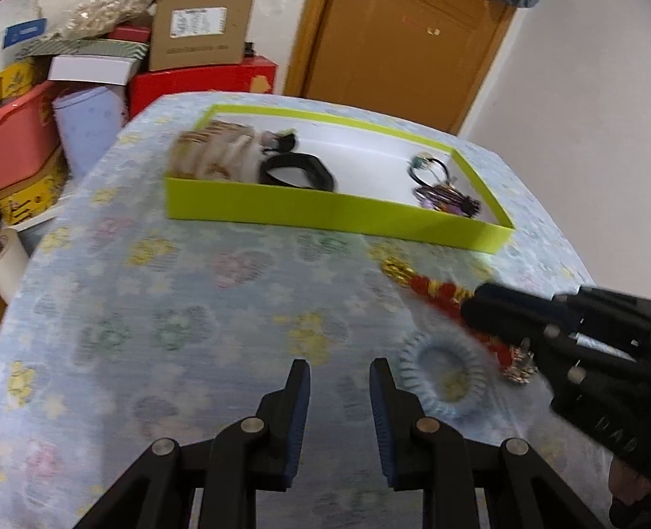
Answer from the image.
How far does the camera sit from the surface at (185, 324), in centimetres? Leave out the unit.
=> 14
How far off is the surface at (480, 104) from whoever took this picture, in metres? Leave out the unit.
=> 1.21
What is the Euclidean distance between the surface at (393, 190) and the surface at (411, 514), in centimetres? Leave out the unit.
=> 25
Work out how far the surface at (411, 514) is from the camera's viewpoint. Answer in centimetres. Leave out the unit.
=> 10
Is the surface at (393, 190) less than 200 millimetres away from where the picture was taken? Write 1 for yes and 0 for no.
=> 0
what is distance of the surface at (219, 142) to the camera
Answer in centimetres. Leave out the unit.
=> 17
